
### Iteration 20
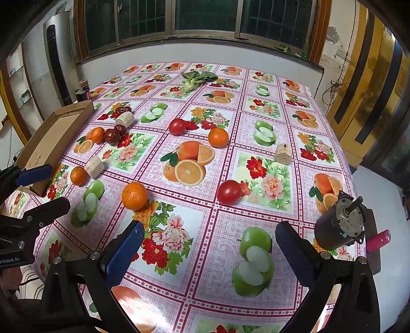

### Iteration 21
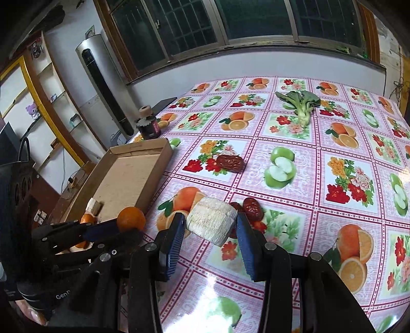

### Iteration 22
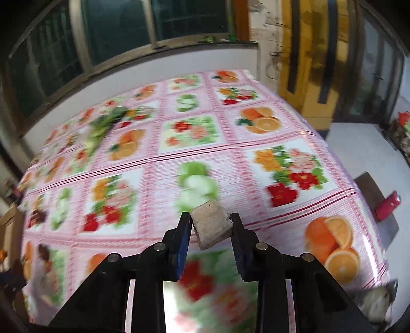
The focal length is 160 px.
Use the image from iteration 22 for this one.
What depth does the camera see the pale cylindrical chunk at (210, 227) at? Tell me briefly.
I'd say 9.7 cm.
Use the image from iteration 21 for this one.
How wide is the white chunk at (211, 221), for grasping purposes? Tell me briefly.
3.3 cm
